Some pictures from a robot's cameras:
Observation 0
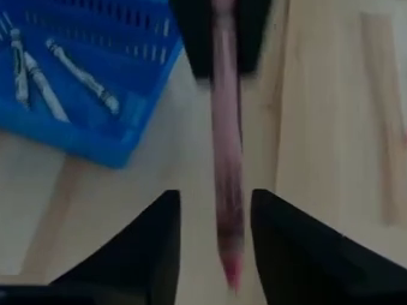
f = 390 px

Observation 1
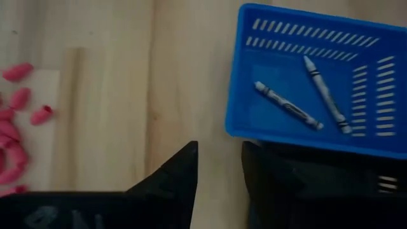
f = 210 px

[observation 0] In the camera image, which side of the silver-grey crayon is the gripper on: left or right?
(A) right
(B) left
A
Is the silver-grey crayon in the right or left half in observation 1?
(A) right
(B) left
A
